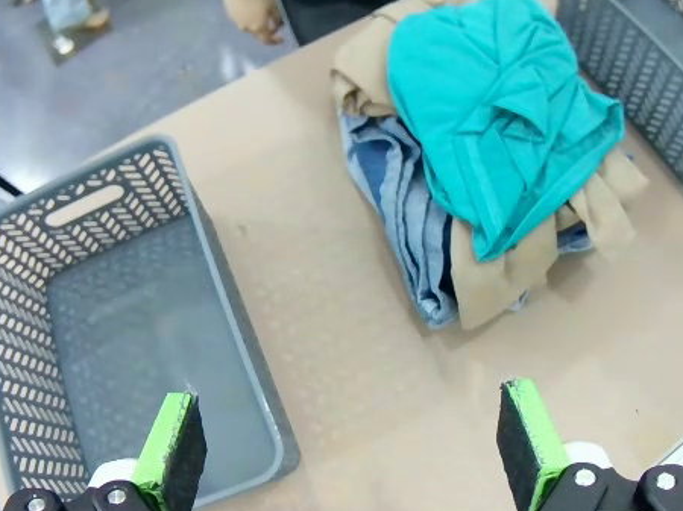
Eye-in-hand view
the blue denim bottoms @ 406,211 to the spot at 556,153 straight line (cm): 13.2
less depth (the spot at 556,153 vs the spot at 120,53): spot at 556,153
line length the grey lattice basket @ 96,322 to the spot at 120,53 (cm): 171.5
